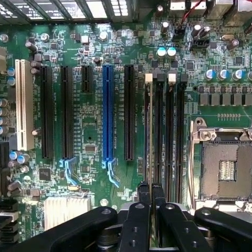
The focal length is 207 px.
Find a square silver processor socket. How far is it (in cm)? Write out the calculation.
Position in the image: (228, 167)
Edges: (226, 199), (228, 141)
Apparent size = sqrt((228 - 226)**2 + (199 - 141)**2) = 58 px
Actual size ~ 5.6 cm
Depth = focal length * actual size / apparent size = 207 * 5.6 / 58 = 20.0 cm
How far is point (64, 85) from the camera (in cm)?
19.7
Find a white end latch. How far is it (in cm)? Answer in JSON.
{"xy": [148, 77], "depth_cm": 18.1}
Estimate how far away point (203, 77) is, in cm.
19.6
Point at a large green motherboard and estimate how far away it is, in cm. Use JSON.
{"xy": [90, 120], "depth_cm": 20.5}
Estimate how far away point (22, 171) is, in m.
0.208
